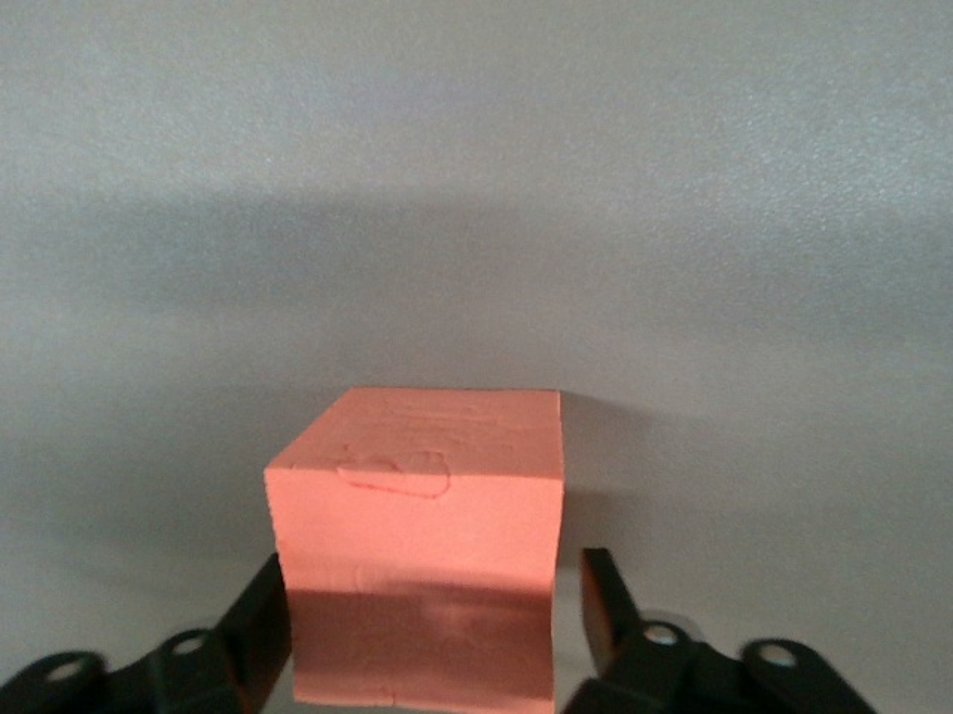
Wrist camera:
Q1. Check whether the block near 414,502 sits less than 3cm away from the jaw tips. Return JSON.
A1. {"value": false}

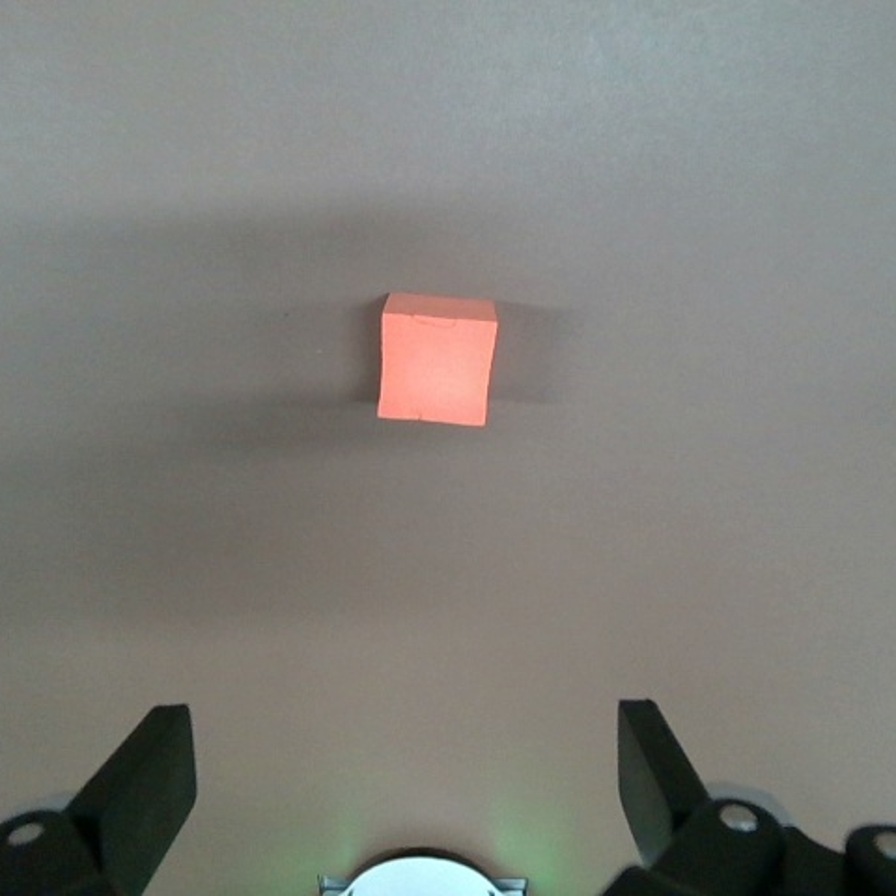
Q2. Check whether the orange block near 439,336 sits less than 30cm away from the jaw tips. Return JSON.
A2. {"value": true}

